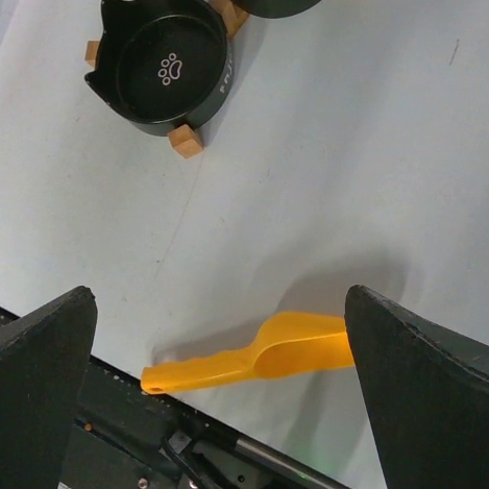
To center on the black bowl @ x=160, y=77, the arm must translate left.
From the hand's current position, the yellow scoop @ x=300, y=342 is to the right.
The approach-axis offset between the TCP and the yellow scoop @ x=300, y=342 is 83 mm.
Right now, the yellow handle @ x=218, y=369 is 254 mm from the gripper tips.
